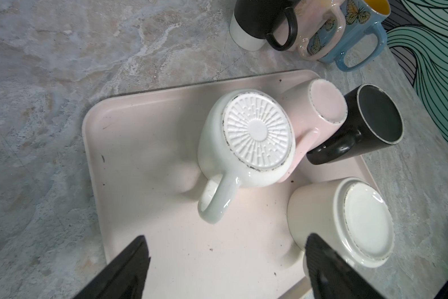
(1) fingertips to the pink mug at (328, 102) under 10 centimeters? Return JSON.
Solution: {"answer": false}
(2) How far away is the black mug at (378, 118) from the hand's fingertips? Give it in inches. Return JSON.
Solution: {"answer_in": 9.7}
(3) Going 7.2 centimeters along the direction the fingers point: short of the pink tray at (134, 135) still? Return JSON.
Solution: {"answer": true}
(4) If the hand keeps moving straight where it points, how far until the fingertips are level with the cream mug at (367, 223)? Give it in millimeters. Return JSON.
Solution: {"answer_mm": 74}
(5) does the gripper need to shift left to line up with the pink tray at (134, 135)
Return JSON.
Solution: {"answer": true}
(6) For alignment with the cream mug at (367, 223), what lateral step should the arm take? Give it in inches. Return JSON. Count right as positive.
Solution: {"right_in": 5.8}
